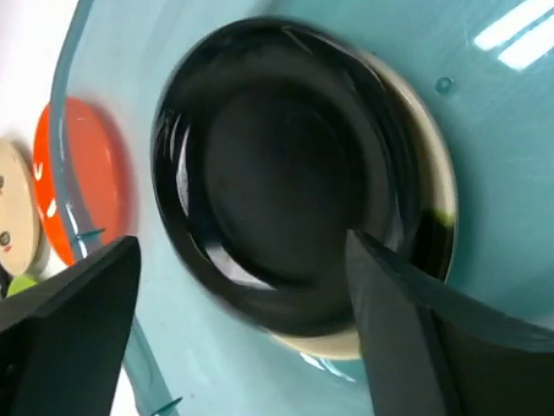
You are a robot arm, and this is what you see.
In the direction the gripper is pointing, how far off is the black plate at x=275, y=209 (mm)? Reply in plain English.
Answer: I'd say 34 millimeters.
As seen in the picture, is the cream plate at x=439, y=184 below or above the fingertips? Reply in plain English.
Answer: The cream plate at x=439, y=184 appears above the fingertips in the picture.
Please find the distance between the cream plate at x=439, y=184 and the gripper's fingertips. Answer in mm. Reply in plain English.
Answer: About 76 millimeters from the cream plate at x=439, y=184.
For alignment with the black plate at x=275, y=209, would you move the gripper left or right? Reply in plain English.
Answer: For the black plate at x=275, y=209, it's right.
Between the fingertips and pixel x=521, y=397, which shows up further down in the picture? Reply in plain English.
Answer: In the picture, pixel x=521, y=397 appears further down.
